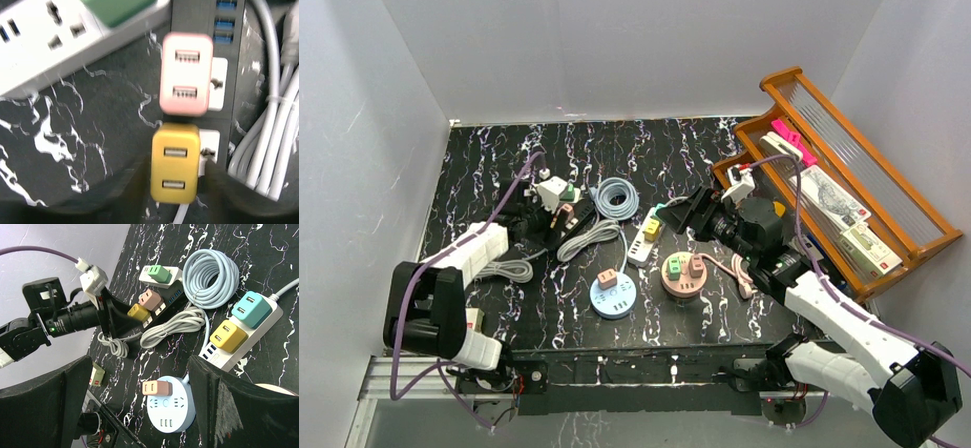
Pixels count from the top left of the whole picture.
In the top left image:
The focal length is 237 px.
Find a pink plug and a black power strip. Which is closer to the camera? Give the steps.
Pink plug: pixel (186, 75), depth ≈ 11.8 cm
Black power strip: pixel (193, 9), depth ≈ 15.7 cm
Depths: 11.8 < 15.7
Closer to the camera: pink plug
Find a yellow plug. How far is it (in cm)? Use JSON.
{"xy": [175, 170], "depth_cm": 12.5}
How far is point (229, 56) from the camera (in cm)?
15.9
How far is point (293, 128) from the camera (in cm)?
15.5
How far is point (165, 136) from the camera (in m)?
0.123
